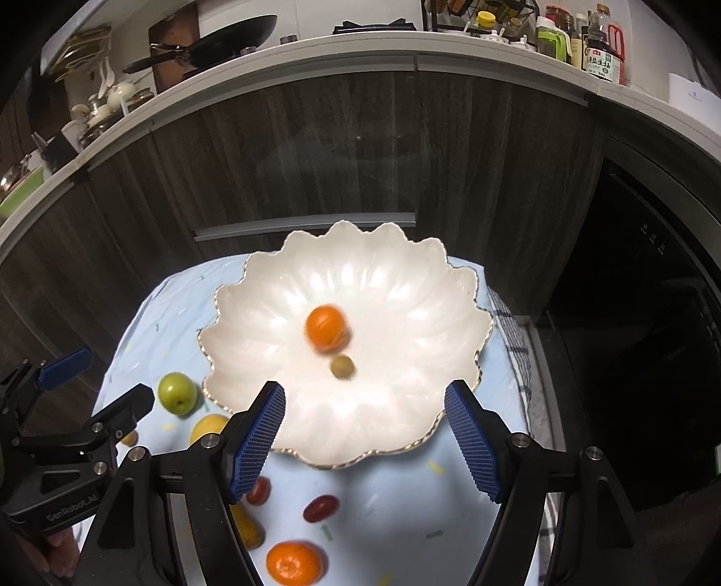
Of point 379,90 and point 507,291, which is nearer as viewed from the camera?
point 379,90

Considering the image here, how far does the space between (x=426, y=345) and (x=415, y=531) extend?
18.8 centimetres

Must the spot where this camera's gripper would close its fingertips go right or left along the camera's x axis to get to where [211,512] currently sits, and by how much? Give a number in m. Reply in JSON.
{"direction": "left", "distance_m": 0.038}

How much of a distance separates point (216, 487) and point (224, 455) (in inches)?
0.54

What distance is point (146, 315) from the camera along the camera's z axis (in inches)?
14.14

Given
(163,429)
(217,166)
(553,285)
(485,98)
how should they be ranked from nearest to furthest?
(163,429)
(485,98)
(217,166)
(553,285)

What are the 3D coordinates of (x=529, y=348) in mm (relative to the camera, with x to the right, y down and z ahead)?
(534, 121, 785)

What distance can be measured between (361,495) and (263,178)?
59.0cm

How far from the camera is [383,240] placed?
340mm

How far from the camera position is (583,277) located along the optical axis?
1.631 feet

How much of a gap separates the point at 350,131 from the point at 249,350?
421mm

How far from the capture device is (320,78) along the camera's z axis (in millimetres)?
359

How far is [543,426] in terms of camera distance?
63.4 centimetres

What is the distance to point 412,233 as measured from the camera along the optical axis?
61.5cm

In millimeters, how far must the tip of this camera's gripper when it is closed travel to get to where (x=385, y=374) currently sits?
151

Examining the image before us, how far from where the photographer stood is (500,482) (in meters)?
0.061

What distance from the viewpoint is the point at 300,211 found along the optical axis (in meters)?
0.590

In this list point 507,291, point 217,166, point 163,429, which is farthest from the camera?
point 507,291

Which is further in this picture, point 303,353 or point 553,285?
point 553,285

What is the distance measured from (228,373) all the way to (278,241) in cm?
47.6

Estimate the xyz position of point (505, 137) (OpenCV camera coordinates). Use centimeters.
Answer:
(27.2, -33.4, 40.8)

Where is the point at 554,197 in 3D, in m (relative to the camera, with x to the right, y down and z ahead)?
(0.428, -0.256, 0.480)

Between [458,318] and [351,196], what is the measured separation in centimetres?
39.8

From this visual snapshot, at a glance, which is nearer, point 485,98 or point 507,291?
point 485,98

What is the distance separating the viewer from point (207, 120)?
1.335 ft

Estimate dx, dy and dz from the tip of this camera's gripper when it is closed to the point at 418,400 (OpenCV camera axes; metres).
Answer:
(0.048, 0.044, 0.113)

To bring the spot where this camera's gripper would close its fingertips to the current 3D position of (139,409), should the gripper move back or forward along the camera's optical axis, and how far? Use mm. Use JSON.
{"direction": "back", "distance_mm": 18}
